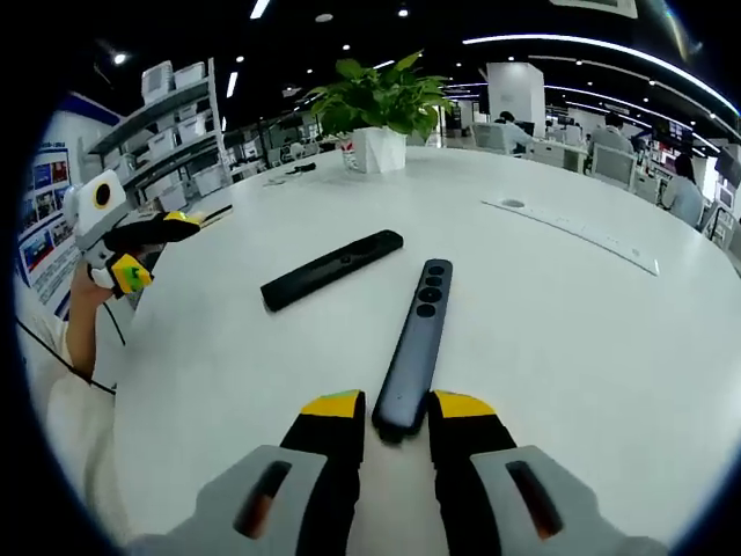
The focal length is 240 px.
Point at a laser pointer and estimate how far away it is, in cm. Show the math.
Location: (415, 343)
Edges: (397, 345), (437, 358)
Span in the image = sqrt((437 - 397)^2 + (358 - 345)^2) = 42 px
True span: about 2.4 cm
Distance = focal length * true span / span in the image = 240 * 2.4 / 42 = 13.7 cm
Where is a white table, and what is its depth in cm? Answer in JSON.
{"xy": [556, 336], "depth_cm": 14.1}
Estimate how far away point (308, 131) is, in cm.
487.6
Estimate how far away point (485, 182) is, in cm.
46.4
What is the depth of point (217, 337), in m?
0.174
